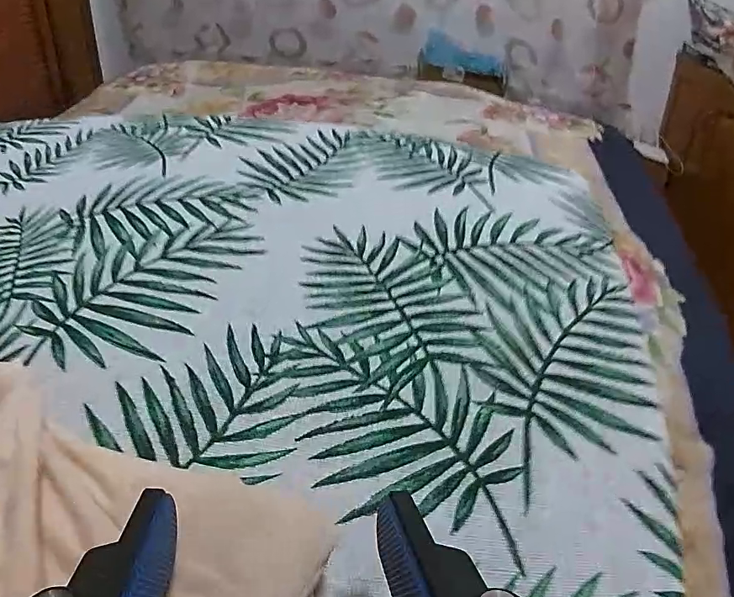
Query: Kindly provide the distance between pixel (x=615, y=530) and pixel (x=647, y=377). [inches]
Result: 3.2 inches.
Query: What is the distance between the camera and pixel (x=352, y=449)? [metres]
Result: 0.168 metres.
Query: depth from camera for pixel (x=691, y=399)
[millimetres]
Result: 578 millimetres.
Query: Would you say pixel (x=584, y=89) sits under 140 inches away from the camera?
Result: Yes.
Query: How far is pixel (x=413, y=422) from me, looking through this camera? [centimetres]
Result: 17.9 centimetres.
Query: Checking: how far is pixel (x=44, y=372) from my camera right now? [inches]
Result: 7.0 inches.
